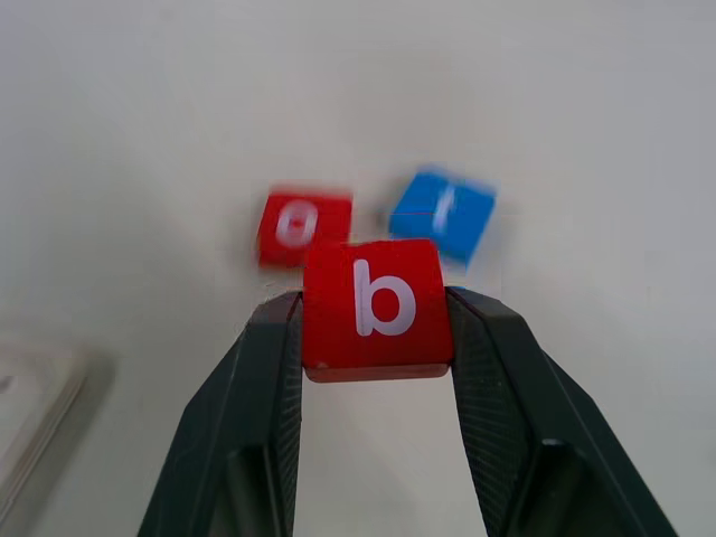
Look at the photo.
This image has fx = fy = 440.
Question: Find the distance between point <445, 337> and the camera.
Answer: 9.3 cm.

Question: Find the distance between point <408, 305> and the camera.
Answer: 9.7 cm.

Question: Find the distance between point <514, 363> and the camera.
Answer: 6.7 cm.

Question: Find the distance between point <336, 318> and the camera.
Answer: 9.7 cm.

